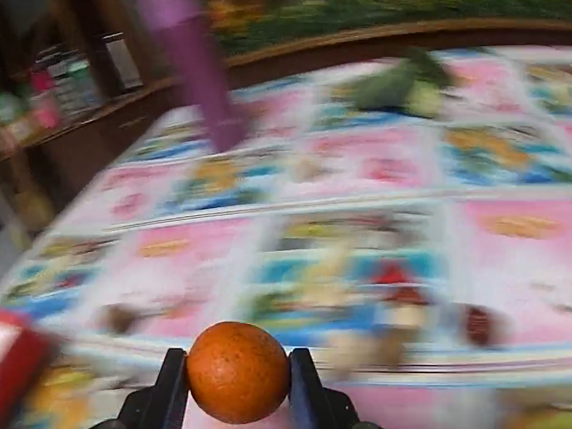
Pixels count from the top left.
- Panning which way, left or right, would carry the purple bottle located at (172, 13) out of view before it ever reaches the centre?
- Right
- If the arm drove the camera straight at either of the purple bottle located at (172, 13) or the brown round fruit located at (238, 367) at the same speed, which would leave more time to stop before impact?
- The purple bottle
- If you crop this photo a little at a time from the bottom edge, which of the brown round fruit located at (238, 367) or the purple bottle located at (172, 13) gets cut off first?
- The brown round fruit
